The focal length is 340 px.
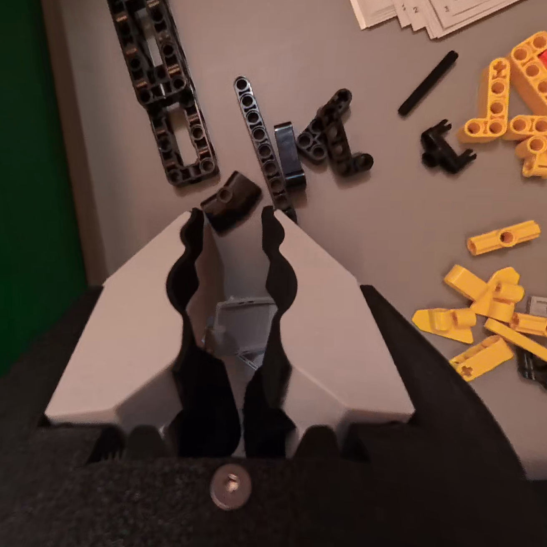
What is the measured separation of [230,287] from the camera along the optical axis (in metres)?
0.157

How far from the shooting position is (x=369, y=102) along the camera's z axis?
151 mm

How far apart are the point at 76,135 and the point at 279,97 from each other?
10.3 centimetres

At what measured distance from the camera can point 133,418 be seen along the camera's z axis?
6.3 cm

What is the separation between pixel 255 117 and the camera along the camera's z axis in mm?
150

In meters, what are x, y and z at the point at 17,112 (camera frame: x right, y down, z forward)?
(-0.105, -0.066, 0.121)

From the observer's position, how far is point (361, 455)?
0.065 metres

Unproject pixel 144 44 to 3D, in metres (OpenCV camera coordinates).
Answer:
(-0.063, -0.109, 0.146)

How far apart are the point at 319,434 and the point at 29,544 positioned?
0.045 meters

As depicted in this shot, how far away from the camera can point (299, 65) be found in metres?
0.151

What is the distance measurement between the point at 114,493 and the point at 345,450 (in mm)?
42

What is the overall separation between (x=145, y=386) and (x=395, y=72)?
0.160 metres

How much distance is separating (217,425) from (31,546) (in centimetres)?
12.1

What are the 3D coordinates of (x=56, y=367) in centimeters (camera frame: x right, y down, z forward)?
(-4.7, 2.0, 6.8)

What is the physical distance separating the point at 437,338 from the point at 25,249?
0.171 m

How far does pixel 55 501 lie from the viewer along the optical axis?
4.7cm

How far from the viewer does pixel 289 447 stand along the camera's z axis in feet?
0.510

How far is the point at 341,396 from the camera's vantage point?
0.070 metres
